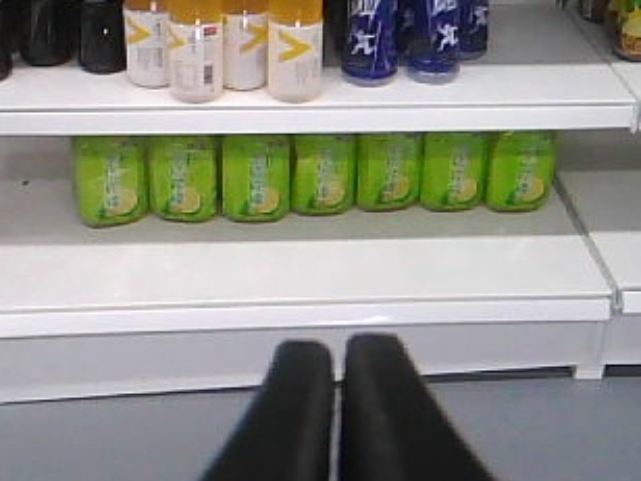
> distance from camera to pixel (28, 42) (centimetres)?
The camera is 130.1 cm from pixel (28, 42).
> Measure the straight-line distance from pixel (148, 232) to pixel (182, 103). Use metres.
Roughly 0.279 m.
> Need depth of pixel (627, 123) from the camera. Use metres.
Estimated at 1.299 m.
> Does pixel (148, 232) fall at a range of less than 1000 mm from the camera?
No
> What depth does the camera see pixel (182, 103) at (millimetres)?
It's roughly 1243 mm from the lens.
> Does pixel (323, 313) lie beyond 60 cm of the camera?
Yes
